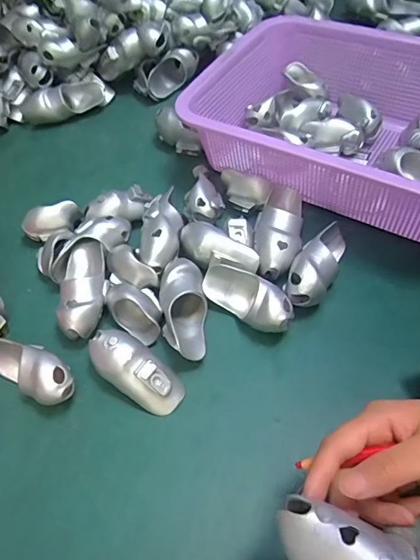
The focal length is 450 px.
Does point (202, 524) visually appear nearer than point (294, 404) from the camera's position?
Yes

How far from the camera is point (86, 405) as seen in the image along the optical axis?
0.336m

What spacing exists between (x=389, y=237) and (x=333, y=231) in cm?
5.4

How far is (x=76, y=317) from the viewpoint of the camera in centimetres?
35.2

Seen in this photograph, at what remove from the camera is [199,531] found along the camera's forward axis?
10.94 inches

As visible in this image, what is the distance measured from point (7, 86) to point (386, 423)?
1.898 ft

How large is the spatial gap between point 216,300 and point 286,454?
135 millimetres

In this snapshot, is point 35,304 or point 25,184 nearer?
point 35,304

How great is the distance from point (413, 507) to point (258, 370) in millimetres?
138

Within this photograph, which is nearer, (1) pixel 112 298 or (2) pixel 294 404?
(2) pixel 294 404

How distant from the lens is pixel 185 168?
0.492 m

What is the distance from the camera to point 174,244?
0.395 metres

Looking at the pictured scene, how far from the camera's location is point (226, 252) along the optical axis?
1.269ft

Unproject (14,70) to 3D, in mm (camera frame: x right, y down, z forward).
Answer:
(-255, -270, 583)

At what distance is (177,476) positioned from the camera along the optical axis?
0.299 meters

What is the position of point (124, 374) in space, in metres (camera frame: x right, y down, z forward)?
(-0.064, 0.071, 0.325)

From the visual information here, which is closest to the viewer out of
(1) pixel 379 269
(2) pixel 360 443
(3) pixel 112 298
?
(2) pixel 360 443

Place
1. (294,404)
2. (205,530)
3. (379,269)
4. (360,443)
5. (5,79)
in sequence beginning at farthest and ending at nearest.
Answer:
(5,79) > (379,269) > (294,404) > (205,530) > (360,443)

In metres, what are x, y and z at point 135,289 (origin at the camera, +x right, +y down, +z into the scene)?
(-0.064, 0.009, 0.375)

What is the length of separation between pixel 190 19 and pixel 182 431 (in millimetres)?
476

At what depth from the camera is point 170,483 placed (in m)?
0.295

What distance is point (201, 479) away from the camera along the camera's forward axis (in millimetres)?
297

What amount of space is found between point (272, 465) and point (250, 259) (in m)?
0.167
